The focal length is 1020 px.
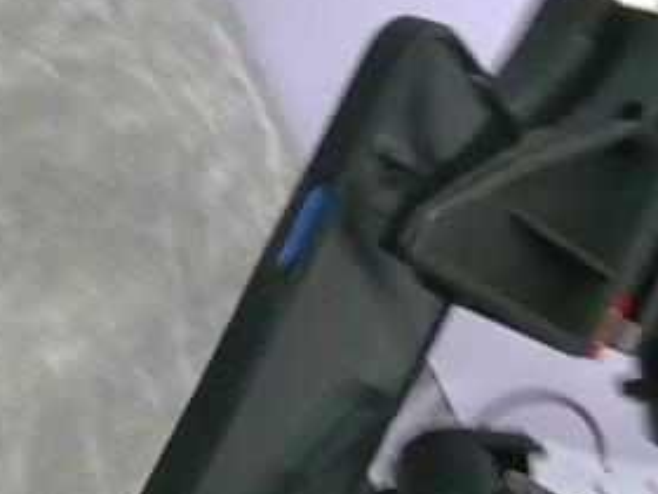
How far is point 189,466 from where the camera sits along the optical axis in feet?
0.681

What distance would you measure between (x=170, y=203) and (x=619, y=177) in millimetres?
394

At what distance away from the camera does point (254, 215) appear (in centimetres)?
72.8

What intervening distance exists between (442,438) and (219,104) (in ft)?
1.046

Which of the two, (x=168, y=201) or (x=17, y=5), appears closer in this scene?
(x=17, y=5)

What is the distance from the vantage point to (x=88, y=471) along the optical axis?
0.489 m

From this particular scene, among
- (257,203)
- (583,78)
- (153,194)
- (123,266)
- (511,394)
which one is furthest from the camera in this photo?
(511,394)

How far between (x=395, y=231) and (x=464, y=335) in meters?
0.635

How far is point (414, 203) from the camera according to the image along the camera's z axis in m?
0.246

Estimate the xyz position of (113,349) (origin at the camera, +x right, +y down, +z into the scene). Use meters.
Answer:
(-0.117, 0.055, 0.542)

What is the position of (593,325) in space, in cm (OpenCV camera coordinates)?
(7.2, 2.2, 28.9)

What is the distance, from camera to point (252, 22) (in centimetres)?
85.6

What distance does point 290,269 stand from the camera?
0.714ft

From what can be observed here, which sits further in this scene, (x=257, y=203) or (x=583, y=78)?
(x=257, y=203)

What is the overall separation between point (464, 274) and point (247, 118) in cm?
54.0

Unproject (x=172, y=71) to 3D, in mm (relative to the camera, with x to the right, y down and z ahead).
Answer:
(-109, -119, 708)

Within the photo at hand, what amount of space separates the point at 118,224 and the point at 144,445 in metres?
0.134

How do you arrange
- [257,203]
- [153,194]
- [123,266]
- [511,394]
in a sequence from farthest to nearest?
[511,394], [257,203], [153,194], [123,266]

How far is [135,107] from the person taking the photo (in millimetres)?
649

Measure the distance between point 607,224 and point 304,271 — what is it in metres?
0.110

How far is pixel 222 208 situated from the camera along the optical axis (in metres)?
0.694

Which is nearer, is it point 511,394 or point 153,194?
point 153,194

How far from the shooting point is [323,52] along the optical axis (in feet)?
2.760
